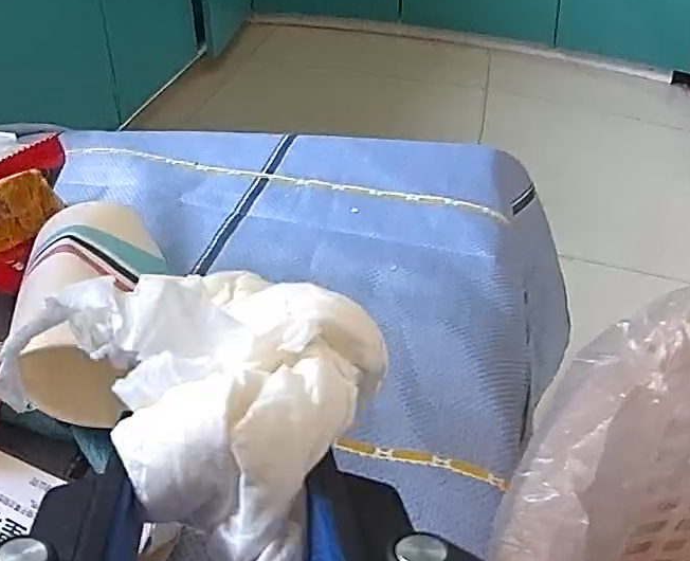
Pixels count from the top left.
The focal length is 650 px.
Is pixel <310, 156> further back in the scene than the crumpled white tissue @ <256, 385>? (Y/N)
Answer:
Y
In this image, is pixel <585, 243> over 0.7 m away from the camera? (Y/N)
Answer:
Y
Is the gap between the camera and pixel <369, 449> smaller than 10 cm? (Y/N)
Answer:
N
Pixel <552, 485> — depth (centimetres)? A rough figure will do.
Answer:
16 cm or so.
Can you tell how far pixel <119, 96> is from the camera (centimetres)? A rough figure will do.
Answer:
It's roughly 115 cm from the lens.
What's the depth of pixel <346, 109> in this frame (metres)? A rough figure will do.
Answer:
It's about 1.37 m away.
